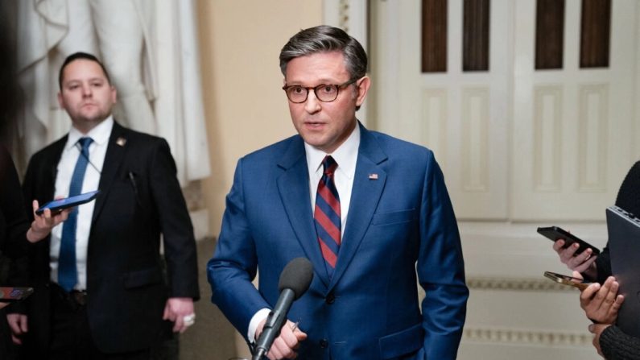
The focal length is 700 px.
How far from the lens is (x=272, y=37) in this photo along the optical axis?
11.8ft

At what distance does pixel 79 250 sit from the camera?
2.69 metres

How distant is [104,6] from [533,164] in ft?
7.73

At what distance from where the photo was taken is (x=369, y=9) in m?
3.77

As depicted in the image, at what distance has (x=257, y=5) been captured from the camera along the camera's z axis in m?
3.61

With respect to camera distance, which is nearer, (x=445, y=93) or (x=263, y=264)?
(x=263, y=264)

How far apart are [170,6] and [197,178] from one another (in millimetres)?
828

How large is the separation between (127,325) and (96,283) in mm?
208

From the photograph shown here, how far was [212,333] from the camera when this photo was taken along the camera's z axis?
345cm

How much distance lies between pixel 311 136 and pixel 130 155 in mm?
1231

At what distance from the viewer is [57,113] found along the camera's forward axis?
3.04 metres

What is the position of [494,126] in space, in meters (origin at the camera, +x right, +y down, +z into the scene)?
(0.96, -0.29, 3.81)

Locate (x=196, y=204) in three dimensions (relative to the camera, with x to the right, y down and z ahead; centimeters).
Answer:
(-63, 13, 354)

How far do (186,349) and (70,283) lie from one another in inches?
33.6

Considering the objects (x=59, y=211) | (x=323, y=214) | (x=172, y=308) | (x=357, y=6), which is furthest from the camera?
(x=357, y=6)

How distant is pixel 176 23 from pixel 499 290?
223 cm

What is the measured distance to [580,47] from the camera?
12.1 ft

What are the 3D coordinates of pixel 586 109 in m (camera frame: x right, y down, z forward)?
(1.43, -0.38, 3.73)

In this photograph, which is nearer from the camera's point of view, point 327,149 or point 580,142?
point 327,149

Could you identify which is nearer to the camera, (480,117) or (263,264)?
(263,264)

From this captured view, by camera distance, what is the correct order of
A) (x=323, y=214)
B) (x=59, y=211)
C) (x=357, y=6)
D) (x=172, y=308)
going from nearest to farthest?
(x=323, y=214)
(x=59, y=211)
(x=172, y=308)
(x=357, y=6)

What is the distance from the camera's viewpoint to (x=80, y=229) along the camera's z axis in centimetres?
271

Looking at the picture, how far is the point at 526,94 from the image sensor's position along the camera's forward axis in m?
3.78
